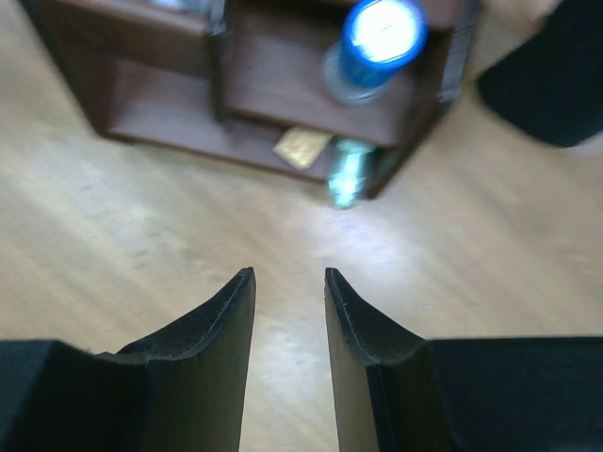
The distance from the camera to the surface at (273, 343) comes out to twelve inches.
The distance from the camera to the tan eraser at (303, 147) is nine inches.
The picture puts the surface at (480, 296) at a depth of twelve inches.
Looking at the surface at (104, 128) and the surface at (90, 171), the camera sits closer to the surface at (104, 128).
